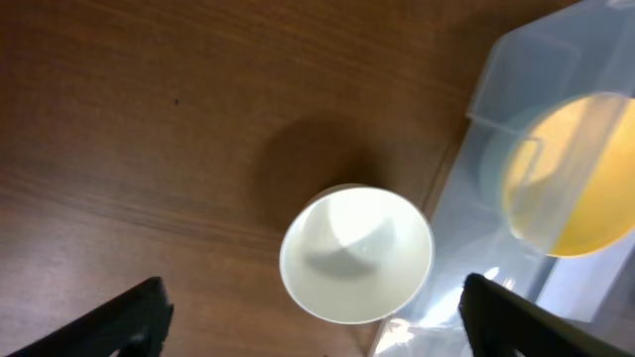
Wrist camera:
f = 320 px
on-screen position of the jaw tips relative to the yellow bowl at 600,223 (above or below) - Below.
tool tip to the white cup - 20.9 centimeters.
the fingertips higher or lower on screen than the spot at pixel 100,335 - Higher.
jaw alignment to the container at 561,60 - 19.8 centimeters to the right, then 4.4 centimeters up.
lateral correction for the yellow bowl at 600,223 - Right.
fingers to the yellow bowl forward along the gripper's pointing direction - 14.0 centimeters.
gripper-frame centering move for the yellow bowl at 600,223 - 22.3 centimeters to the right, then 7.0 centimeters down.
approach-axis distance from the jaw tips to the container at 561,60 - 20.6 centimeters.
